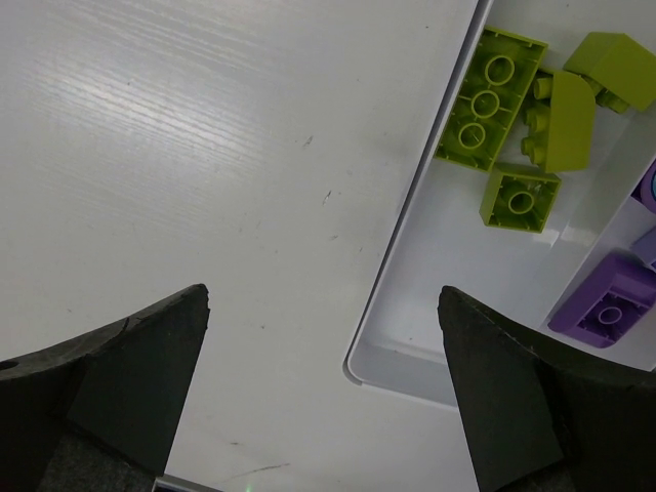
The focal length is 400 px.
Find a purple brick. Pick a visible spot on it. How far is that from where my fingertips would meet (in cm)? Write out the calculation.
Where the fingertips would meet: pixel (321, 294), depth: about 14.9 cm
Purple brick: pixel (616, 294), depth: about 23.6 cm
Ahead = object depth - fingertip depth = 23.6 - 14.9 = 8.7 cm
Right of the fingertips: about 17.1 cm
Down from the fingertips: about 1.2 cm
Total distance = sqrt(ahead^2 + right^2 + down^2) = sqrt(8.7^2 + 17.1^2 + 1.2^2) = 19.2 cm
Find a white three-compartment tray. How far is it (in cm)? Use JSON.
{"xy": [518, 272], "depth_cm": 26.2}
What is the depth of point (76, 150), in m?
0.257
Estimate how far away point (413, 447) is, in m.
0.365
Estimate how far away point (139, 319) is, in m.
0.107
